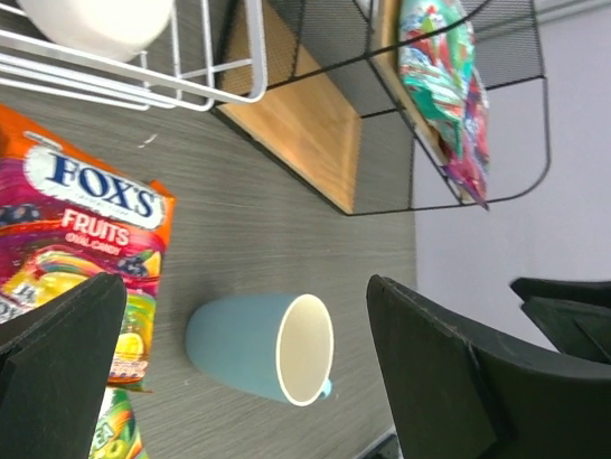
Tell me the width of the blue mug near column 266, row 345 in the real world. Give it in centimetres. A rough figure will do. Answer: 7 centimetres
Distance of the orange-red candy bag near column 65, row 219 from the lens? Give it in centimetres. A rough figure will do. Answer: 25 centimetres
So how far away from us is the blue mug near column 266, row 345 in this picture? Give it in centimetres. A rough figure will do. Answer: 30 centimetres
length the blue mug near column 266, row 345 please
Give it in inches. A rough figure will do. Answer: 5 inches
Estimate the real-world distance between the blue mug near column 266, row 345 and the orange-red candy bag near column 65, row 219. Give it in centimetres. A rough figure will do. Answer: 15 centimetres
